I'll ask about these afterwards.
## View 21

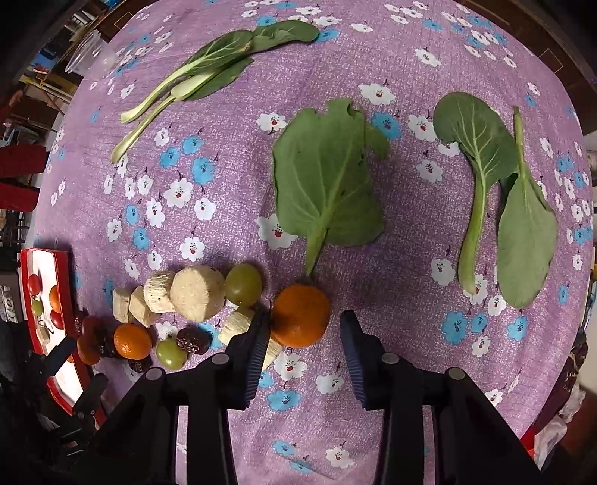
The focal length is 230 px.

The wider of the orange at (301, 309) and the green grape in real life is the orange.
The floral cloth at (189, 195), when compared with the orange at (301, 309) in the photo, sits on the left.
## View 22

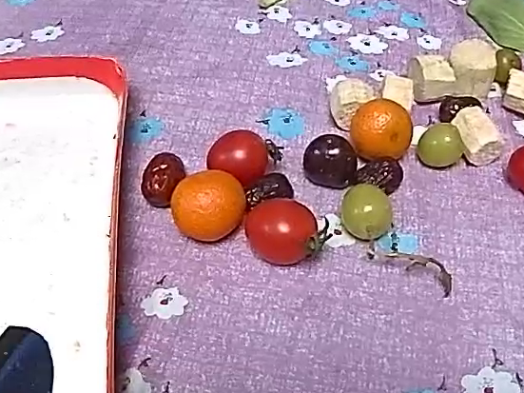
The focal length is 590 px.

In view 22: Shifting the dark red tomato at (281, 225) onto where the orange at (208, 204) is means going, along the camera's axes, 3 cm left, 1 cm up and 0 cm forward.
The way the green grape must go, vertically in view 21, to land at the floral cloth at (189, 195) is up.
